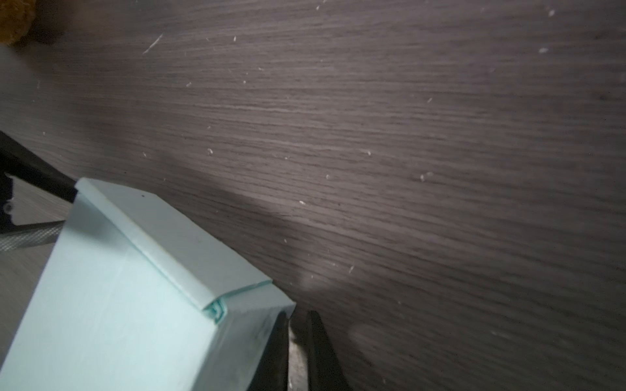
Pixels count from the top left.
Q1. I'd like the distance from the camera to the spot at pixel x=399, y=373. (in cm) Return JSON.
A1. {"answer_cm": 8.3}

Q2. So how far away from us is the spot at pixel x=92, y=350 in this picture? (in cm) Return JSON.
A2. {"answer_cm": 8.5}

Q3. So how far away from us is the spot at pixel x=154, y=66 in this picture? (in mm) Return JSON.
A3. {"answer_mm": 169}

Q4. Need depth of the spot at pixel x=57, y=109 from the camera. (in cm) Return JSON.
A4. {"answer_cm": 21.8}

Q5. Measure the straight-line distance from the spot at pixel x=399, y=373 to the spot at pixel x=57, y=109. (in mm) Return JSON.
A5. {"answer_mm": 343}

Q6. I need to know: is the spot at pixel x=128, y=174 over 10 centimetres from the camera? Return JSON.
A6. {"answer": true}

